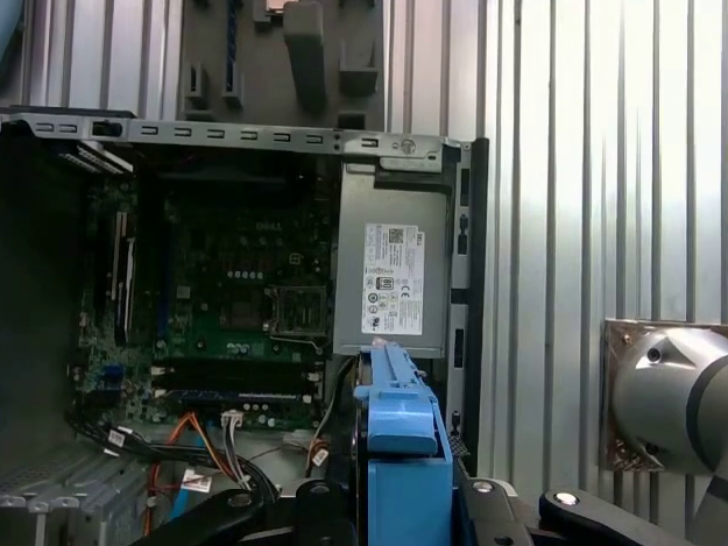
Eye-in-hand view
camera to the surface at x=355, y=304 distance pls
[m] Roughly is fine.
Roughly 0.32 m
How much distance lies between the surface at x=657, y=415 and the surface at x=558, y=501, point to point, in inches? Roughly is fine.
Roughly 16 in
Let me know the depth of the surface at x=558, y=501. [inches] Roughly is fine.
Roughly 4 in
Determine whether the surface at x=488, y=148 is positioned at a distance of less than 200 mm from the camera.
No
